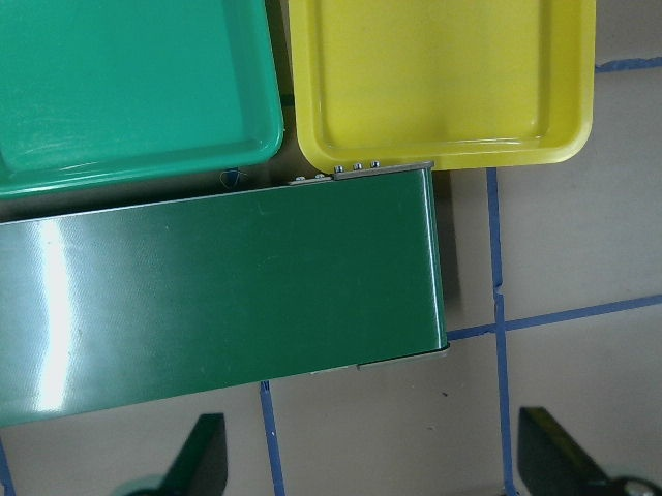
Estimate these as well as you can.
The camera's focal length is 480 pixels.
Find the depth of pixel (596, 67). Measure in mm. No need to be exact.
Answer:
451
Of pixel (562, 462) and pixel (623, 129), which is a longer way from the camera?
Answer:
pixel (623, 129)
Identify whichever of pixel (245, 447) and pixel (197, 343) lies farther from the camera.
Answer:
pixel (245, 447)
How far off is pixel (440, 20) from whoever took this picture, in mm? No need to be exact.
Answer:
422
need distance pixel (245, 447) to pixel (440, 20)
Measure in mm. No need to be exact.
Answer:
435
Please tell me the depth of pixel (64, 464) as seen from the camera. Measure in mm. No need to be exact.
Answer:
438
